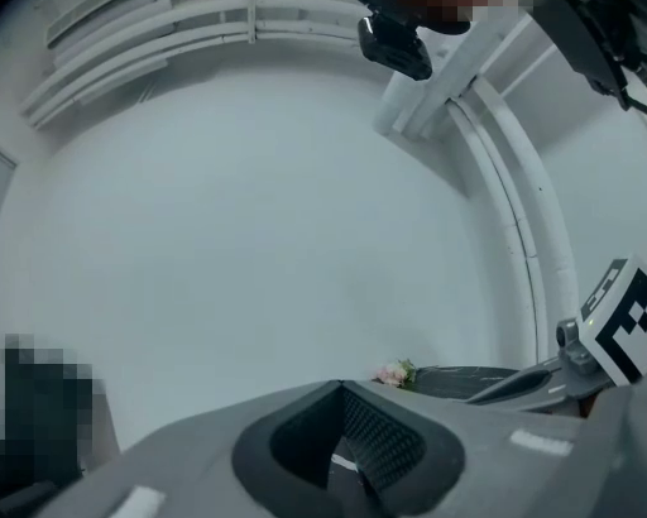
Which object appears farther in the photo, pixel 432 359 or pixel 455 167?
pixel 455 167

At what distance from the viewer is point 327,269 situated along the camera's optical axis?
0.731 metres

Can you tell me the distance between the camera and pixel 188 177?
74.4 centimetres

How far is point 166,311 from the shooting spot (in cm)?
59.1

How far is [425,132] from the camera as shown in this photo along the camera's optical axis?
1.029 metres

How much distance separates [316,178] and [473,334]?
1.087 metres

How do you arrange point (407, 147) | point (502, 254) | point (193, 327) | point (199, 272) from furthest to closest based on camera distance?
1. point (407, 147)
2. point (502, 254)
3. point (199, 272)
4. point (193, 327)

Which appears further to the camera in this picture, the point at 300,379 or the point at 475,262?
the point at 475,262

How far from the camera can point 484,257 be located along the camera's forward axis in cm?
88.0

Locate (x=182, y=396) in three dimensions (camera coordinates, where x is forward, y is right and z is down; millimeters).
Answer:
(516, -542, 490)

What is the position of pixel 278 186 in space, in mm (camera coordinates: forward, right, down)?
(793, -191, -311)

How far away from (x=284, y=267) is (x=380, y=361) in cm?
53.1

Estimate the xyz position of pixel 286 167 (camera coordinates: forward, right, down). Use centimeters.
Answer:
(82.5, -16.8, -41.2)

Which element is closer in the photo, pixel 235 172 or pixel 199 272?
pixel 199 272

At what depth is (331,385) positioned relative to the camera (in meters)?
0.091

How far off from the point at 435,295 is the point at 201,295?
0.975 metres

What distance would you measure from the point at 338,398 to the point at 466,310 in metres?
1.019

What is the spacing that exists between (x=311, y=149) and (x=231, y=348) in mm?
921

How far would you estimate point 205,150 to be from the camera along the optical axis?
31.13 inches

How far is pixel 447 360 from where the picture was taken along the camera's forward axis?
70.6cm

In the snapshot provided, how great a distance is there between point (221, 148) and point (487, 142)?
1211 millimetres

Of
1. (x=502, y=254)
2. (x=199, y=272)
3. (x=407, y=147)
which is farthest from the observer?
(x=407, y=147)

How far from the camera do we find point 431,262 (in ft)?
2.693
